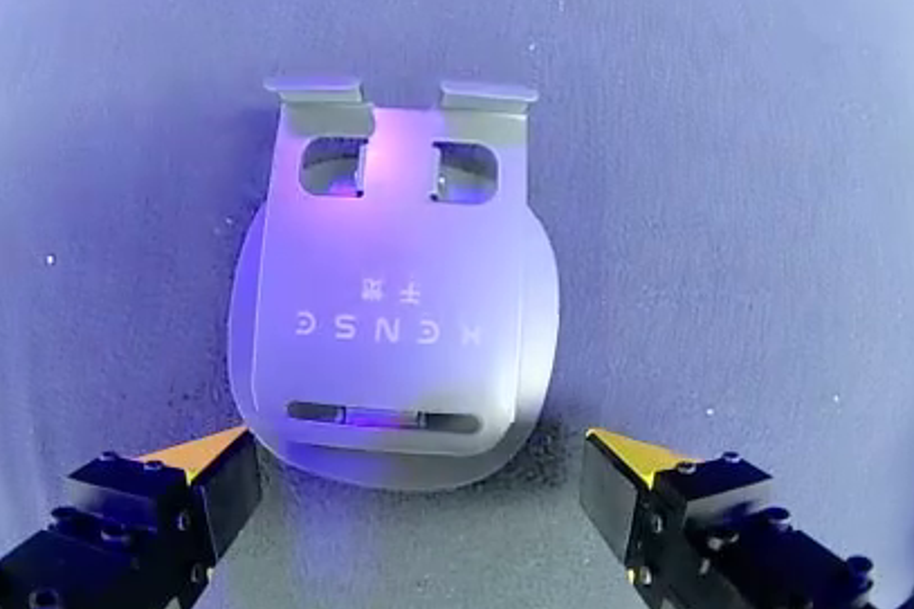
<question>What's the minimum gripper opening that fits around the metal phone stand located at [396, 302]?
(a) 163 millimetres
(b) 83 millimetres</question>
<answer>(b) 83 millimetres</answer>
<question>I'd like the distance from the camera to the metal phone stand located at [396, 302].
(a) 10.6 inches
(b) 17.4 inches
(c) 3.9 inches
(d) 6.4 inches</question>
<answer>(c) 3.9 inches</answer>
